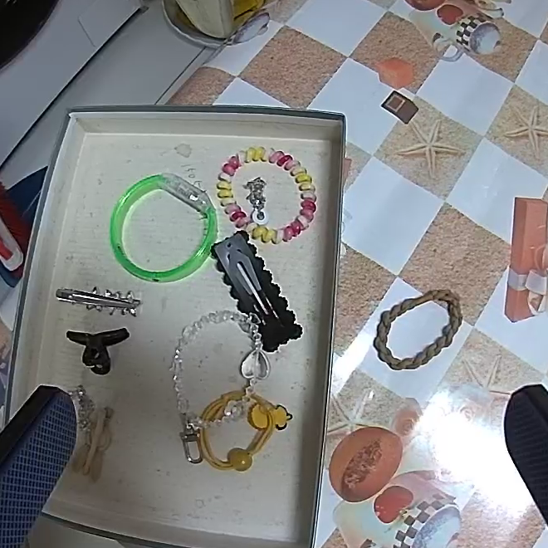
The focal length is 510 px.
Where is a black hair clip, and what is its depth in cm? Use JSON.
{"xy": [258, 296], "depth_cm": 33.0}
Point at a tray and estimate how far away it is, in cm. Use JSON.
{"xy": [152, 498], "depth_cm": 30.2}
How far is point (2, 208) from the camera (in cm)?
86.3
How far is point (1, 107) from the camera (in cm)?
89.0
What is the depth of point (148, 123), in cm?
36.5
